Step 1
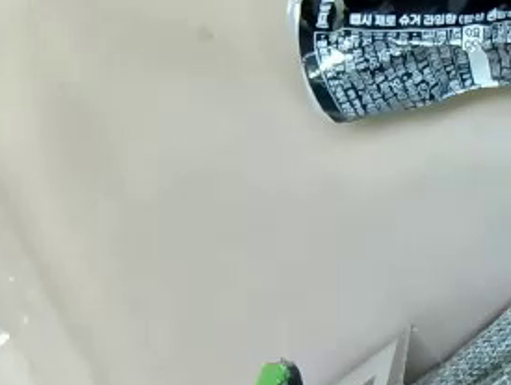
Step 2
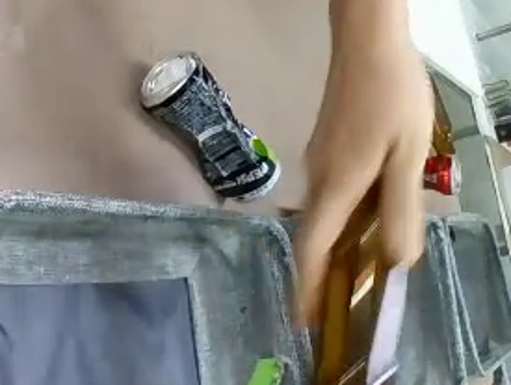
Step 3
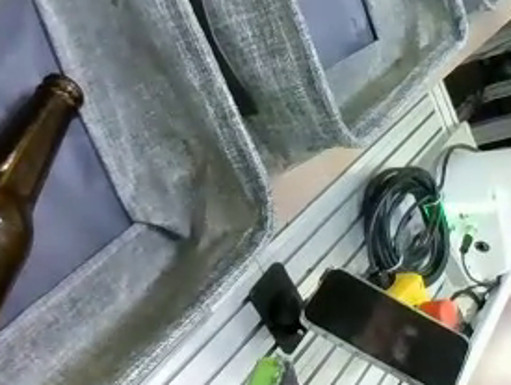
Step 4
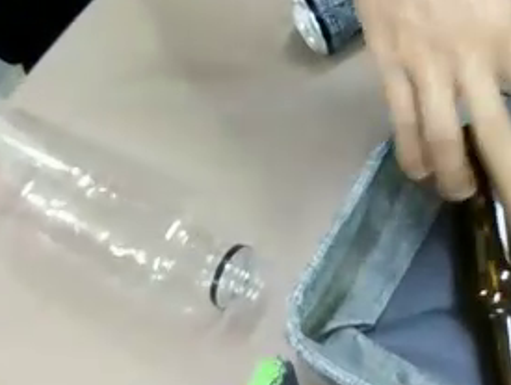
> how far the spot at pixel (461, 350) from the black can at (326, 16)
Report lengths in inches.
10.0 inches.
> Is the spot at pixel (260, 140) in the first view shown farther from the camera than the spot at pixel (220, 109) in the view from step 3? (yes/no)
No.
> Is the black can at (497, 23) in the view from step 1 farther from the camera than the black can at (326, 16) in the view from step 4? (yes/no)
No.
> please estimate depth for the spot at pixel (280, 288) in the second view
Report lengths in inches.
19.8 inches.
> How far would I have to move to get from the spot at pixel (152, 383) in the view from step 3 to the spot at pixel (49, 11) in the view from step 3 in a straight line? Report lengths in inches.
13.3 inches.
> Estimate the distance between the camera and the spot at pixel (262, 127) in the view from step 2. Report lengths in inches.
26.8 inches.
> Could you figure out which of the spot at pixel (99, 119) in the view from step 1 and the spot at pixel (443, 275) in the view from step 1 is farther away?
The spot at pixel (99, 119) in the view from step 1.
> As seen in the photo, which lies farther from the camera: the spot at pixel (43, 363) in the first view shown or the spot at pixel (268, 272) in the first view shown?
The spot at pixel (43, 363) in the first view shown.
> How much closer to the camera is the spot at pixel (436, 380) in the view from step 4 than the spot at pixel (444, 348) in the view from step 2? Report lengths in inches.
15.5 inches.
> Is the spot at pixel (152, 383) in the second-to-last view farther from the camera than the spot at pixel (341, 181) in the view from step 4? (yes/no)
Yes.
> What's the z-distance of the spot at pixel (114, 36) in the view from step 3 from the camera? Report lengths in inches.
15.2 inches.
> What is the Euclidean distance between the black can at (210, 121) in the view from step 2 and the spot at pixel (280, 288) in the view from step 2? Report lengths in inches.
5.5 inches.
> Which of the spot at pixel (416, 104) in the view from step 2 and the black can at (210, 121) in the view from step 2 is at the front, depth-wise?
The spot at pixel (416, 104) in the view from step 2.
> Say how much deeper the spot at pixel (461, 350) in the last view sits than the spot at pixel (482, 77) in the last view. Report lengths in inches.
2.9 inches.
